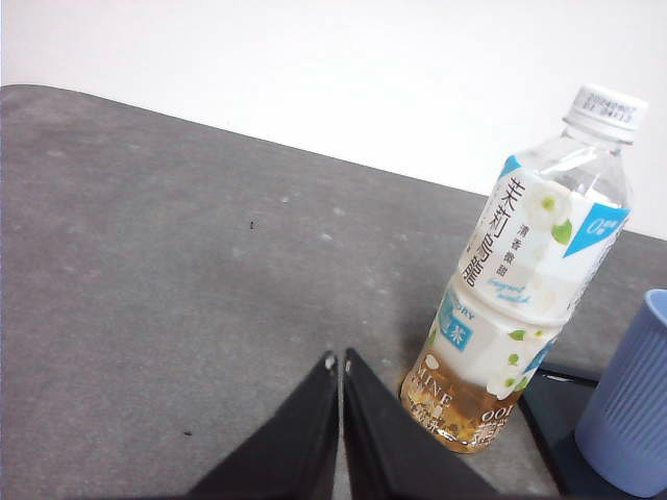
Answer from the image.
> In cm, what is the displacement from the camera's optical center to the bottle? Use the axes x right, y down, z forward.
(9.6, -1.4, 21.5)
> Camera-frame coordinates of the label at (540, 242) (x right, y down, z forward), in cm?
(9.3, -0.4, 22.1)
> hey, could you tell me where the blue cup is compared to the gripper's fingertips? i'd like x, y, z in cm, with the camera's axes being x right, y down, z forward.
(16.5, 7.6, 15.9)
